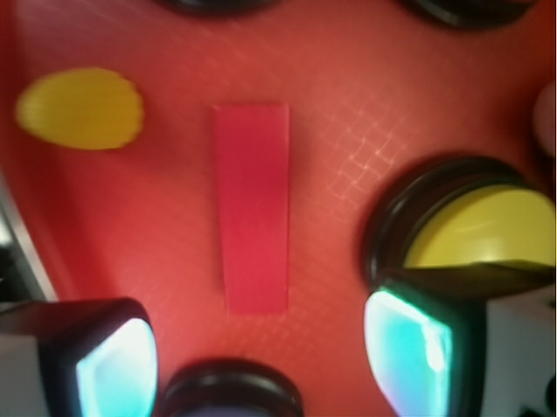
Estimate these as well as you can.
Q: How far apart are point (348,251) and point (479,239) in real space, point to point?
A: The straight-line distance between point (348,251) and point (479,239) is 5.5 cm.
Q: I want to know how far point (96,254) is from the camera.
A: The estimated depth of point (96,254) from the camera is 13.5 cm.
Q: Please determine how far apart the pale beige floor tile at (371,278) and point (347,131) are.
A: No pale beige floor tile in view, so I can't say.
